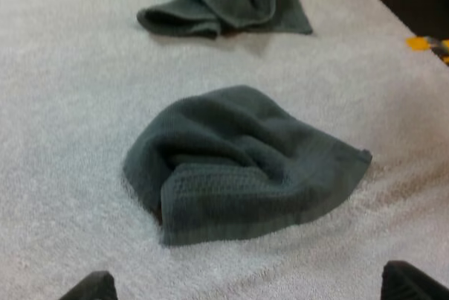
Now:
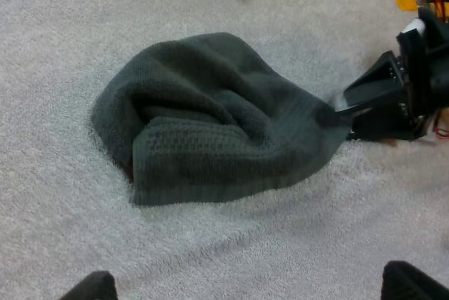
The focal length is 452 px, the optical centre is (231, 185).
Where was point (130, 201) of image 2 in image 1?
[160, 242]
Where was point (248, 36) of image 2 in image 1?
[265, 86]
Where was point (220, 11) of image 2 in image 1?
[237, 66]
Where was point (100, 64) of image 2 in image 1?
[130, 121]
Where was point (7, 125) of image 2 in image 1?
[49, 180]
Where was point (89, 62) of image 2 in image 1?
[120, 120]
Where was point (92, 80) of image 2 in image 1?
[123, 135]
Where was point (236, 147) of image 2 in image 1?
[257, 186]
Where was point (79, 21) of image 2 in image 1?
[111, 85]
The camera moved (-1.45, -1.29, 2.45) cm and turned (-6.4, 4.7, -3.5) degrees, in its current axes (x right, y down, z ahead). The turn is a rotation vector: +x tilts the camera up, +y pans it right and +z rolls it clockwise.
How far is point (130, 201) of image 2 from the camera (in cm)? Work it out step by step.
Match in image 1: (160, 242)
Lens distortion: small
With the camera's turn undone = (160, 242) rotated by (6.4, -4.7, 3.5) degrees = (120, 186)
Disparity in y = 186 - 201 = -15 px
Pixels from centre = 186 - 185 = 1 px
Depth = (focal length × move down - pixels from centre × move ahead) / disparity = (452 × (-1.29) - 1 × 2.45) / (-15) = (-583.08 - 2.45) / (-15) = -585.53 / (-15) = 39.0 cm
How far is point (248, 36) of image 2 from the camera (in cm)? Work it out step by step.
Match in image 1: (265, 86)
Lens distortion: small
With the camera's turn undone = (265, 86) rotated by (6.4, -4.7, 3.5) degrees = (236, 33)
Disparity in x = 236 - 248 = -12 px
Pixels from centre = 236 - 231 = 5 px
Depth = (focal length × move right - pixels from centre × move ahead) / disparity = (452 × (-1.45) - 5 × 2.45) / (-12) = (-655.4 - 12.25) / (-12) = -667.65 / (-12) = 55.6 cm
